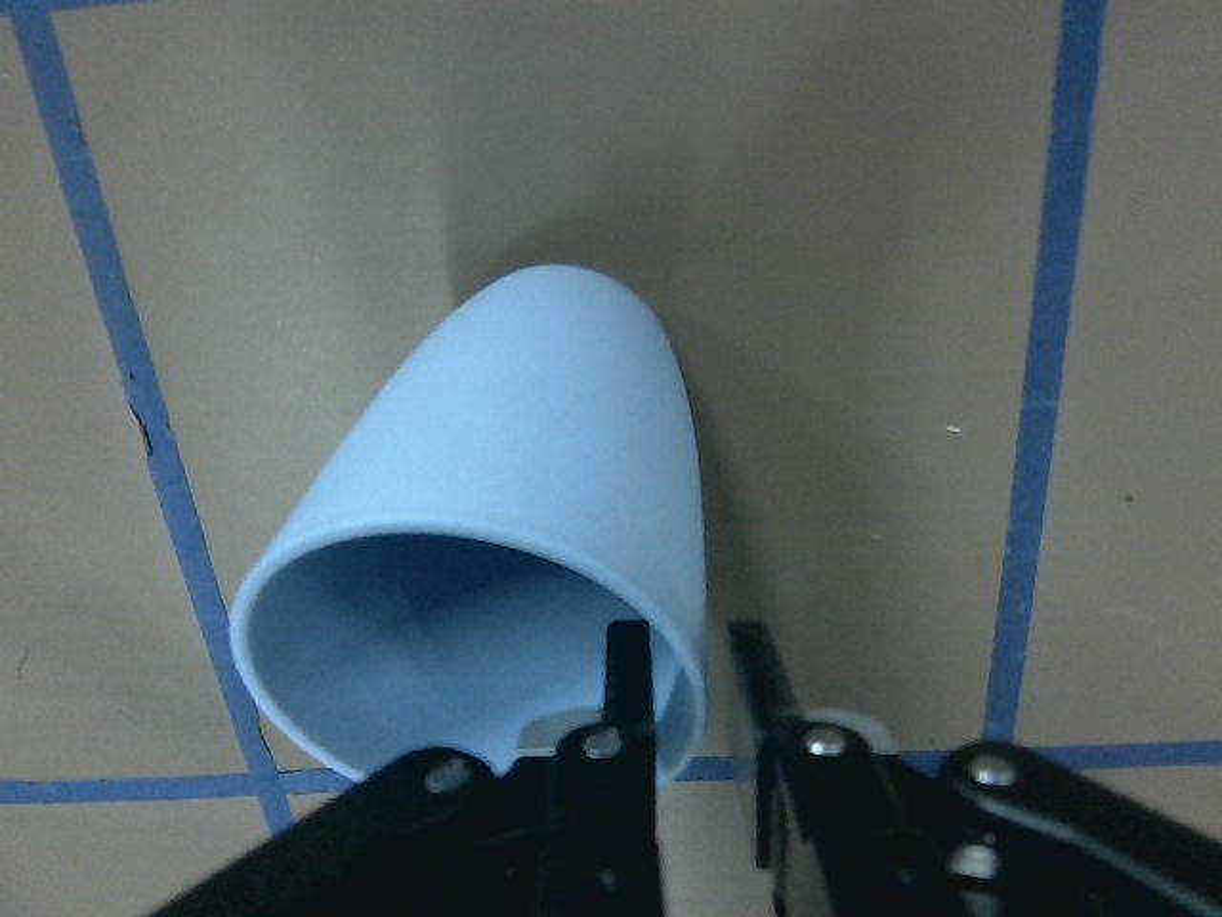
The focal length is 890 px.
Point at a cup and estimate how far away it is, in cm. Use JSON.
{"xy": [503, 511], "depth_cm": 13.8}
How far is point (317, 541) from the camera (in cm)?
14.0
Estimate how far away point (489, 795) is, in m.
0.12
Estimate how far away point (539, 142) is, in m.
0.21
